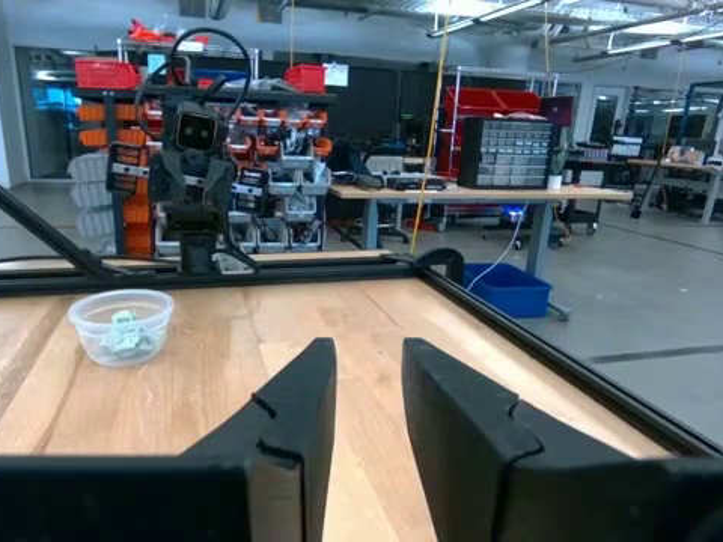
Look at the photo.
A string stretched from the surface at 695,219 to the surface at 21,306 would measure 6.80 m.
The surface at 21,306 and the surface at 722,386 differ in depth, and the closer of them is the surface at 21,306.
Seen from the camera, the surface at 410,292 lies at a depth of 0.76 m.
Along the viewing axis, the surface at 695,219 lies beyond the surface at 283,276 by 5.10 m.
